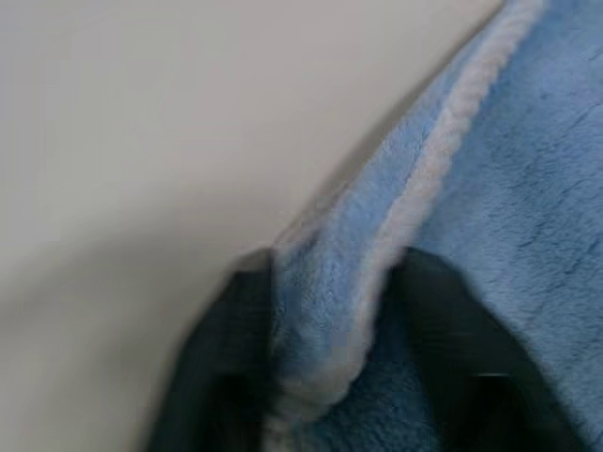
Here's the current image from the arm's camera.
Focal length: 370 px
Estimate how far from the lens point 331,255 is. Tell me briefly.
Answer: The camera sees point 331,255 at a depth of 85 mm.
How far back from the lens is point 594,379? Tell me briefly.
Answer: The camera sees point 594,379 at a depth of 84 mm.
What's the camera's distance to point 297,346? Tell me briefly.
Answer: Point 297,346 sits 75 mm from the camera.
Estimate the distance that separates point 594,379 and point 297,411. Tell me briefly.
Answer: Going straight from point 594,379 to point 297,411 covers 69 mm.
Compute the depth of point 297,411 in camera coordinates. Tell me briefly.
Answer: Point 297,411 sits 76 mm from the camera.
